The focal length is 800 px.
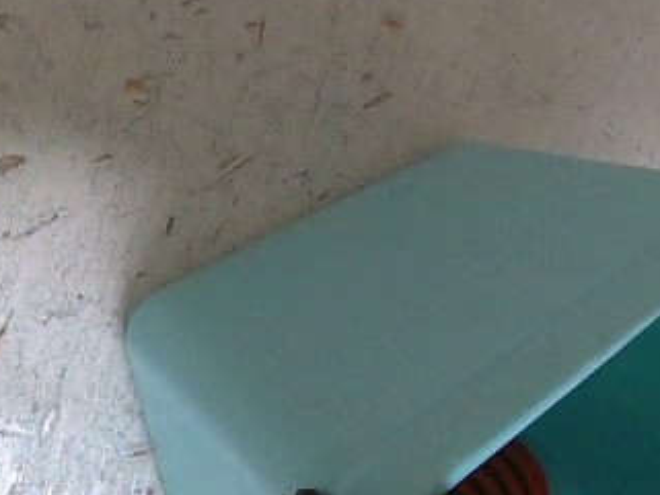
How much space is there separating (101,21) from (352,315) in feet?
0.190

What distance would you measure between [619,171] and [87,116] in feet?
0.324

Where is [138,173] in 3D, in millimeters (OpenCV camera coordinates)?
(-31, -12, 133)

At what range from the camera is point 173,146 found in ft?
0.445

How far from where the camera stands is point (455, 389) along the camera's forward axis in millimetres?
103

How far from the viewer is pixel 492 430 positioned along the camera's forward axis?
95mm

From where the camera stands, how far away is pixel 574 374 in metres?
0.102

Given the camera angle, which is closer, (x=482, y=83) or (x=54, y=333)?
(x=54, y=333)

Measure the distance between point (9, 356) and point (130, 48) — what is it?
0.052 meters

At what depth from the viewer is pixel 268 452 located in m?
0.102

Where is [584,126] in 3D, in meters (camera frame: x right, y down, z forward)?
(0.071, -0.034, 0.222)

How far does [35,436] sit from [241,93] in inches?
2.68

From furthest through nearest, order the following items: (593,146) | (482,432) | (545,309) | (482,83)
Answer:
(593,146) → (482,83) → (545,309) → (482,432)

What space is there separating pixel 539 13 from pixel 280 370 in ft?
0.395

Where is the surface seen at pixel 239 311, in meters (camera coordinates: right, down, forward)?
(-0.015, 0.010, 0.131)

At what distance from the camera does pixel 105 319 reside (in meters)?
0.138

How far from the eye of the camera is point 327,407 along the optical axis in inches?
4.13

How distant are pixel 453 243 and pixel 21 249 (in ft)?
0.231

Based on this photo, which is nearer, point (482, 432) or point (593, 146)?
point (482, 432)

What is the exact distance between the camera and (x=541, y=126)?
0.207 meters

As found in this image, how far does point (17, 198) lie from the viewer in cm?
12.1

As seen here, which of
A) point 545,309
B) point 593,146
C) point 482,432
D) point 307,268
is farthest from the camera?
point 593,146
